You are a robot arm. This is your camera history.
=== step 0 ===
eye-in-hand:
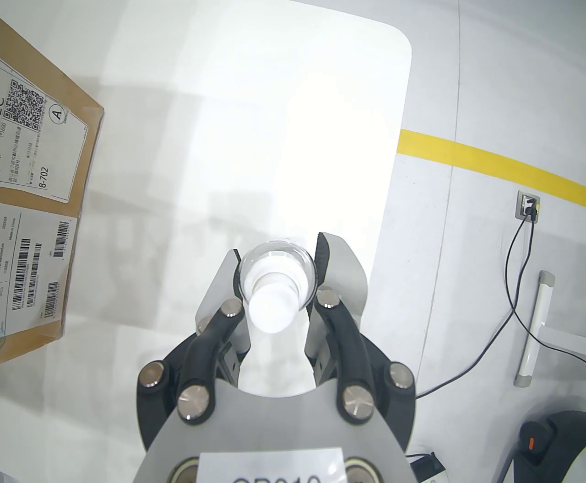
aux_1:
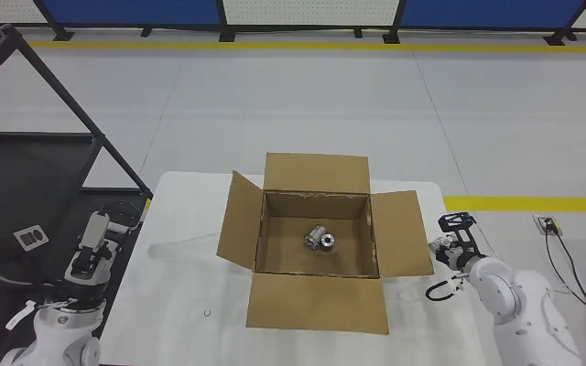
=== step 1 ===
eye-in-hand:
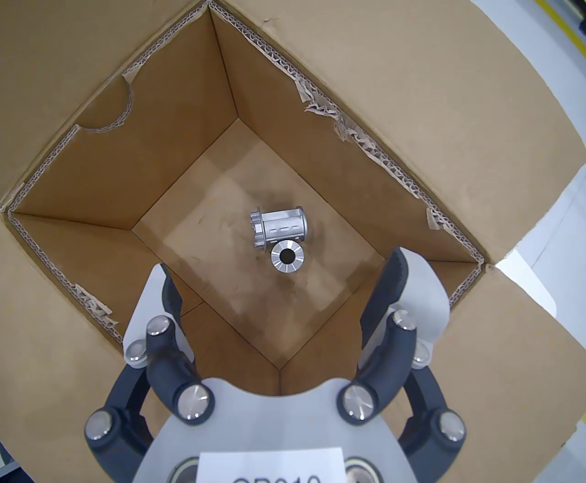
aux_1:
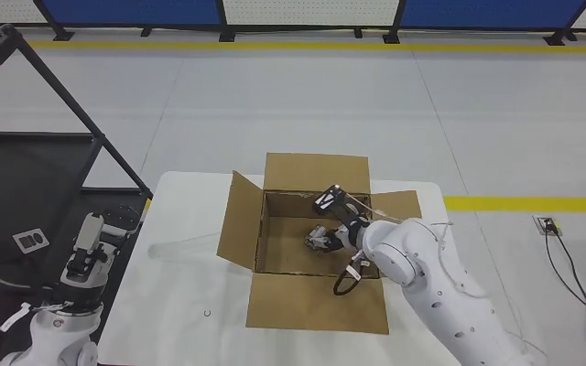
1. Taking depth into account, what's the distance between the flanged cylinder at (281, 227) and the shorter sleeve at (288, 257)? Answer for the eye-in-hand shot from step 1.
3.7 cm
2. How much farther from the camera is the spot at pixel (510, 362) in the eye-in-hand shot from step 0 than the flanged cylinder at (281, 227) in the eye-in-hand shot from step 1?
52.8 cm
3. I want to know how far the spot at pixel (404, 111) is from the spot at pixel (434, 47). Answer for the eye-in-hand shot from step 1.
5.5 cm
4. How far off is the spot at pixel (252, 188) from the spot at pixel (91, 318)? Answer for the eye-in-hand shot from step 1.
22.3 cm
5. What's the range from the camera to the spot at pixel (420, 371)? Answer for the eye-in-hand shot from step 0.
75.7 cm
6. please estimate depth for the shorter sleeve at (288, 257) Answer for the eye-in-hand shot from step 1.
26.6 cm
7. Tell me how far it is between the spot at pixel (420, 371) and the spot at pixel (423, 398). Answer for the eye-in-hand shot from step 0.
9.6 cm
